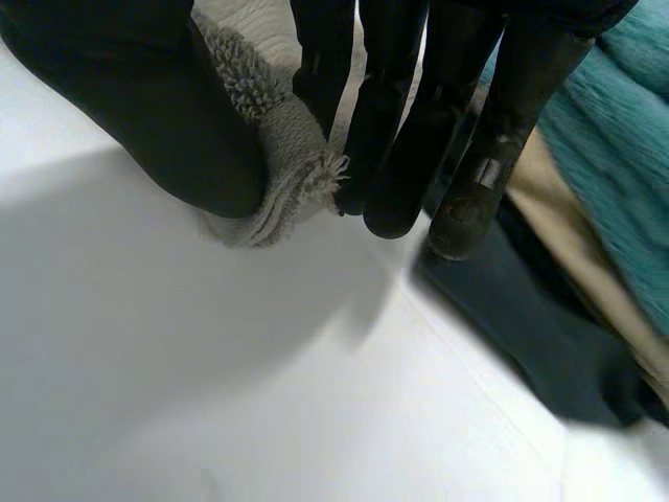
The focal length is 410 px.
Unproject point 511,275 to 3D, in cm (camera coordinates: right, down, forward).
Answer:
(7.9, 1.2, 17.9)

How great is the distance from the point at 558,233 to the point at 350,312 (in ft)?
0.394

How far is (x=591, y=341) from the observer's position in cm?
19.7

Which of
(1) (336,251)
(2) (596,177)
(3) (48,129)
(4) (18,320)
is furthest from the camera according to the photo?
(2) (596,177)

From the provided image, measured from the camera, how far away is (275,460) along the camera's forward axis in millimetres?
109

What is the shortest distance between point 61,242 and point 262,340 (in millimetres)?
60

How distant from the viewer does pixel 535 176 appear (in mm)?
200

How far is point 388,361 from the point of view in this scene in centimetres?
15.0

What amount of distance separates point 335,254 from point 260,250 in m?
0.034

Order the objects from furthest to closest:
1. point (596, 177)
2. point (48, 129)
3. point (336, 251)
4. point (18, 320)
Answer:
point (596, 177) > point (336, 251) > point (48, 129) > point (18, 320)

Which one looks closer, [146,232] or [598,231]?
[146,232]

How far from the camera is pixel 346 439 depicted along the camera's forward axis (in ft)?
0.408

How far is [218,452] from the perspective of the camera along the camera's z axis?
0.333 ft

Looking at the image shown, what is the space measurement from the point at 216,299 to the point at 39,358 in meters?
0.045

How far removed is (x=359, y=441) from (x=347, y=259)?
0.217 feet

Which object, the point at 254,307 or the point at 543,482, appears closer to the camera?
the point at 254,307

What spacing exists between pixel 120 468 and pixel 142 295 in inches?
1.62

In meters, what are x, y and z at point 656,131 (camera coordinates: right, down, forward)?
(0.148, -0.053, 0.185)

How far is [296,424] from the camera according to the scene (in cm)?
11.7

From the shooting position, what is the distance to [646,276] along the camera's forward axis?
0.632 feet

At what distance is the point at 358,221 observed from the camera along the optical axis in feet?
0.567

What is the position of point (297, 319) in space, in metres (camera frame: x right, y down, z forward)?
(-0.011, 0.024, 0.135)

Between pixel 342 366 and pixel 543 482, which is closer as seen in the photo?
pixel 342 366
